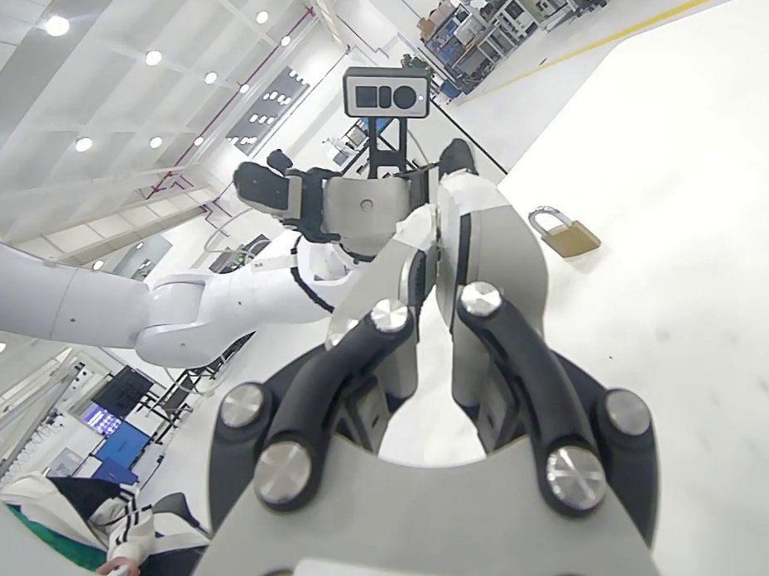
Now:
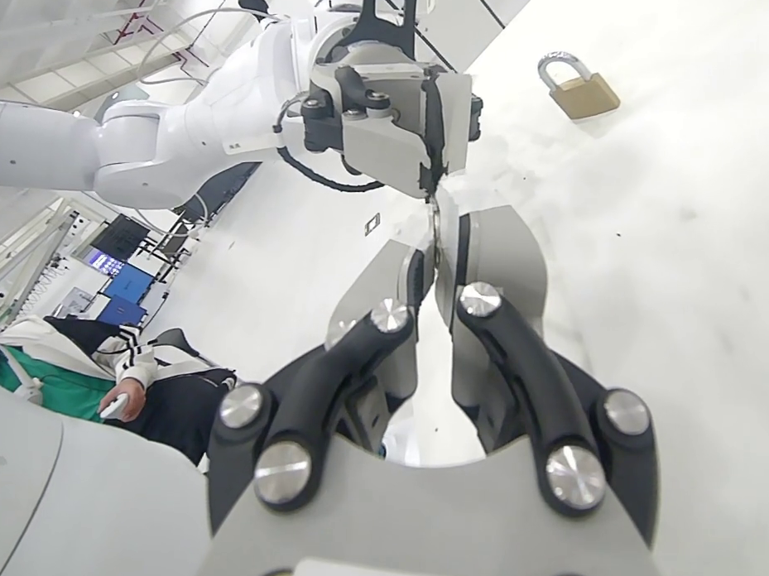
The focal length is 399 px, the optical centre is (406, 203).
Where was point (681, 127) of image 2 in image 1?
[647, 260]
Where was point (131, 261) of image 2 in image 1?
[129, 418]
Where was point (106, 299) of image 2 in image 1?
[97, 462]
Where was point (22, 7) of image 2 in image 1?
[67, 167]
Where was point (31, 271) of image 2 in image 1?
[25, 428]
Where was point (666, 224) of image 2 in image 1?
[646, 344]
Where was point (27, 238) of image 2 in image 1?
[28, 391]
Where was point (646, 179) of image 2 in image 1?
[626, 306]
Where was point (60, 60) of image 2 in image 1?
[94, 212]
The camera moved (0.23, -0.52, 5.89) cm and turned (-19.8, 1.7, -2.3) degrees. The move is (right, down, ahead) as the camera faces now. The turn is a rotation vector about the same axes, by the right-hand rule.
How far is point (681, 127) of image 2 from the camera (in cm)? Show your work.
In image 1: (647, 260)
Lens distortion: too large to triangulate
Depth by eye: about 24.3 cm
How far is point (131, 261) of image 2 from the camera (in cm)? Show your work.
In image 1: (129, 418)
Lens distortion: too large to triangulate
Depth by eye: about 461.1 cm
